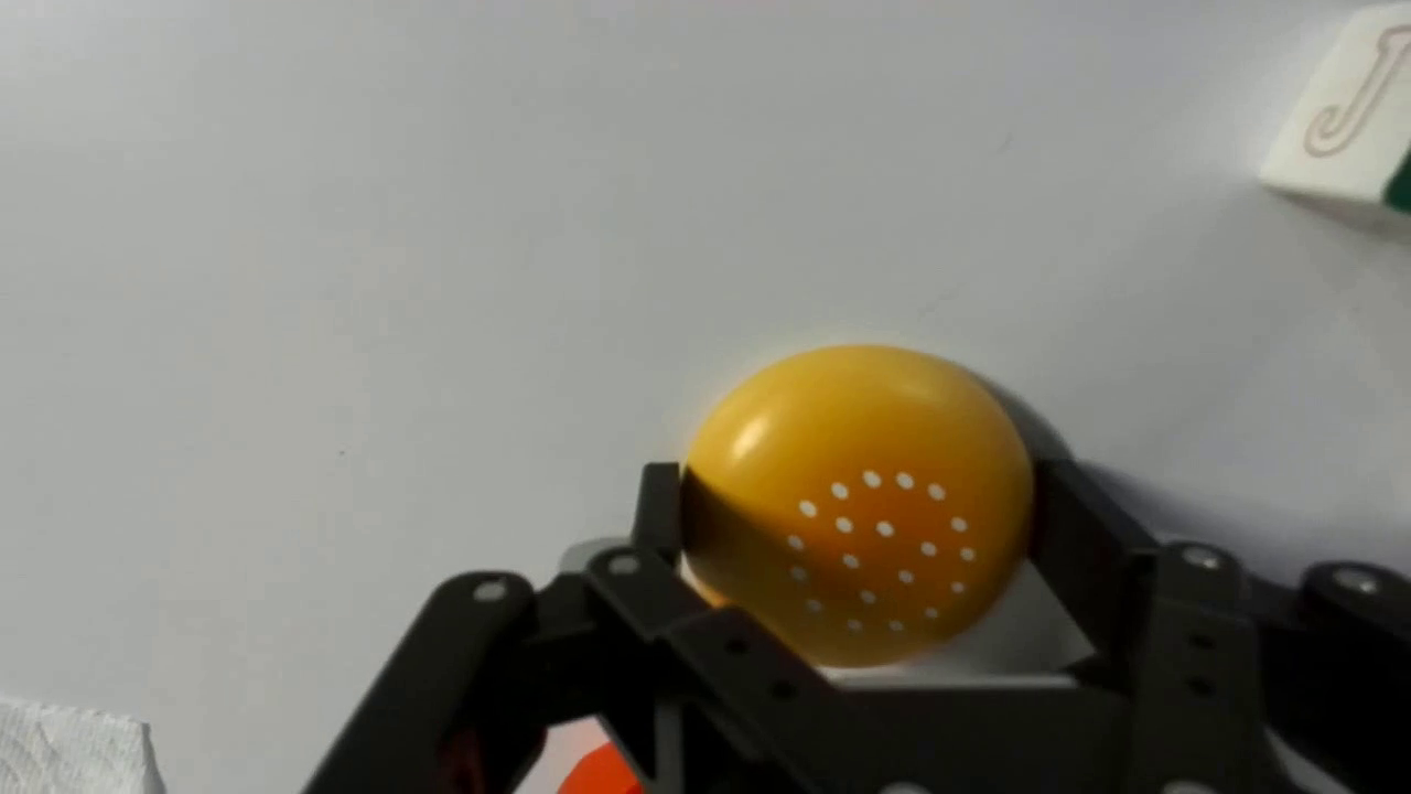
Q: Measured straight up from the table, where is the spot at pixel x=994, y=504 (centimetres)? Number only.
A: 1.6
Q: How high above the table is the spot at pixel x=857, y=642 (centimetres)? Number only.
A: 1.9
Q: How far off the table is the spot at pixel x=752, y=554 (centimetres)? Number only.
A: 1.7
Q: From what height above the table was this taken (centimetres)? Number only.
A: 15.0
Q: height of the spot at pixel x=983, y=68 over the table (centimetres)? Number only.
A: 0.0
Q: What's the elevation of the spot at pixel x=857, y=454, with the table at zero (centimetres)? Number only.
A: 1.6
